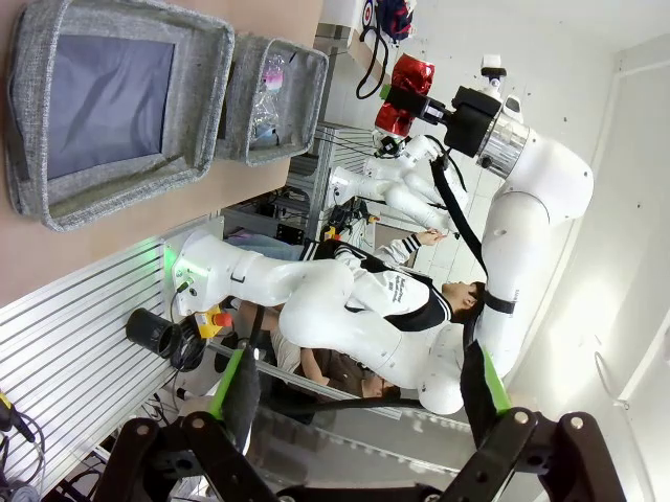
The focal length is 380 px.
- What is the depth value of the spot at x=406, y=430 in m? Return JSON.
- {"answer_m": 3.21}
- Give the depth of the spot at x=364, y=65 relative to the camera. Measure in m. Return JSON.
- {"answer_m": 1.94}
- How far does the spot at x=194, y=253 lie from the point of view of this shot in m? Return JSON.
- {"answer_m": 0.84}
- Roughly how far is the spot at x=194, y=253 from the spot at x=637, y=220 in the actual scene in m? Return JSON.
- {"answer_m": 2.71}
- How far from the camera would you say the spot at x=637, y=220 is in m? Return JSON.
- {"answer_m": 2.04}
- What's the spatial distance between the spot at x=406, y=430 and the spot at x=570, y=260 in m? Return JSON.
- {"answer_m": 2.17}
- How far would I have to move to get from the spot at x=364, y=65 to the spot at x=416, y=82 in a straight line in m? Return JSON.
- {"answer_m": 1.67}
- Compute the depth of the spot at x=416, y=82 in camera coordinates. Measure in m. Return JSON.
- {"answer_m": 0.49}
